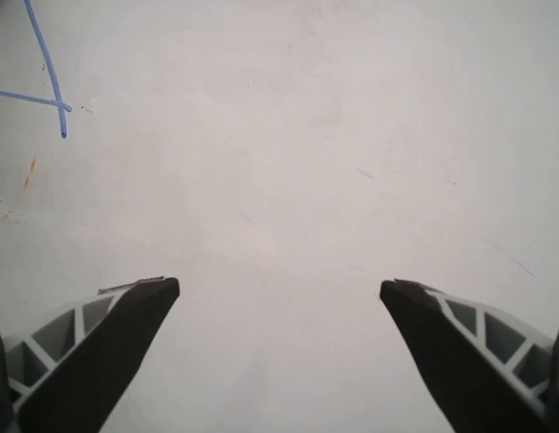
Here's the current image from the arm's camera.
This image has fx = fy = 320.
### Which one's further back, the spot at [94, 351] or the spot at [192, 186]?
The spot at [192, 186] lies farther out.

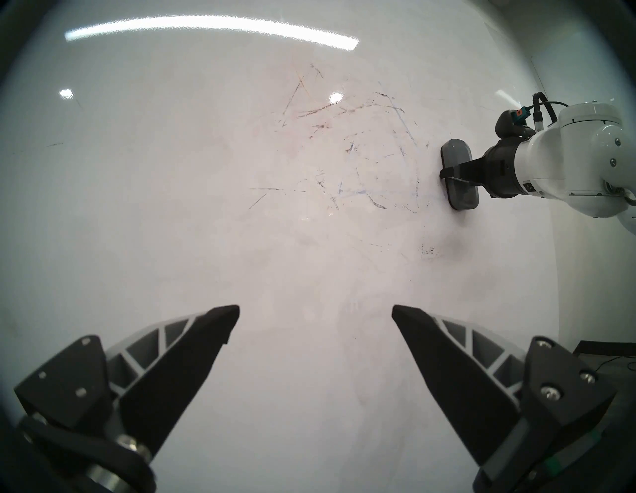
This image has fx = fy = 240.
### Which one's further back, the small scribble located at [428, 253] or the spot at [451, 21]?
The spot at [451, 21] lies farther out.

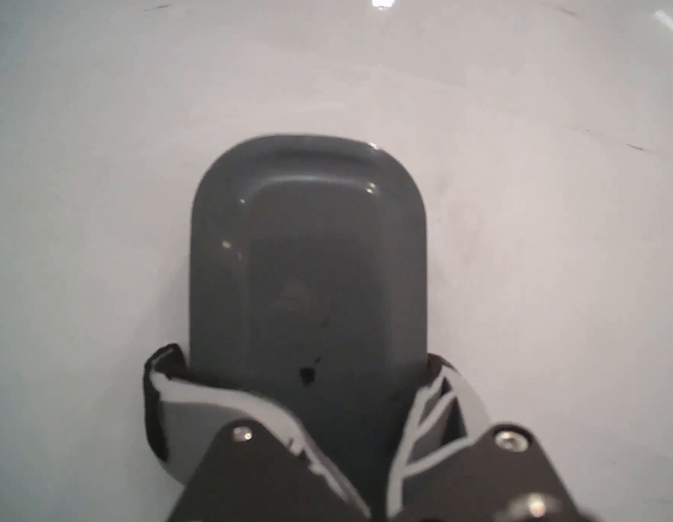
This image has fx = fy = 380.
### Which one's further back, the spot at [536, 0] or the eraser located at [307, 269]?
The spot at [536, 0] lies farther out.

